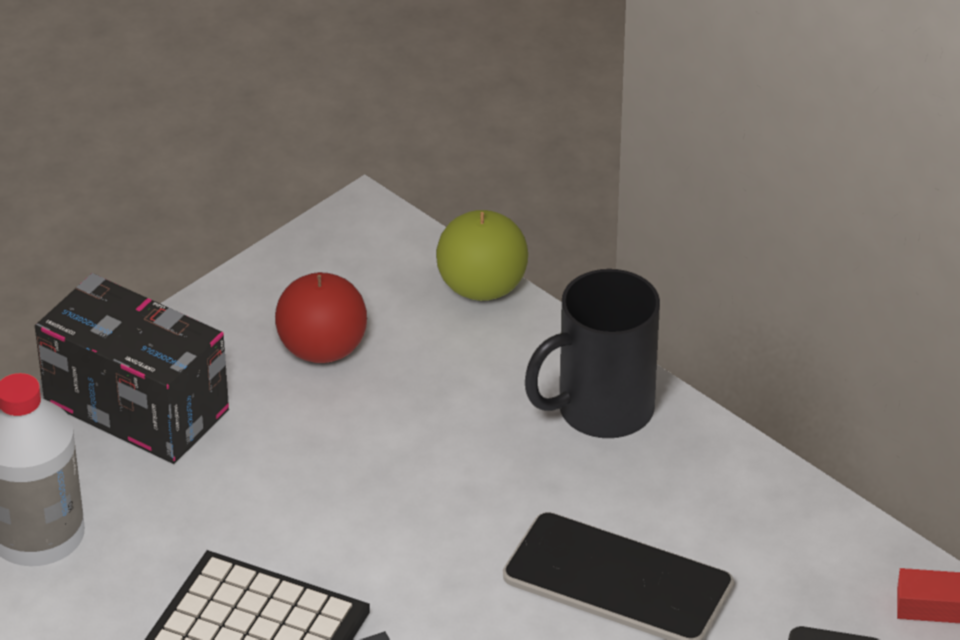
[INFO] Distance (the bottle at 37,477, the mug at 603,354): 42 centimetres
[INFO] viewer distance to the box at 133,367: 237 centimetres
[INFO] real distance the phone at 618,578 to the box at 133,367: 39 centimetres
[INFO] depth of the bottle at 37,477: 228 centimetres
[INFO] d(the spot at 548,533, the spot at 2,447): 40 centimetres
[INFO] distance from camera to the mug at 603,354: 238 centimetres
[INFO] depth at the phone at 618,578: 232 centimetres
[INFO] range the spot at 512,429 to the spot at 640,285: 15 centimetres
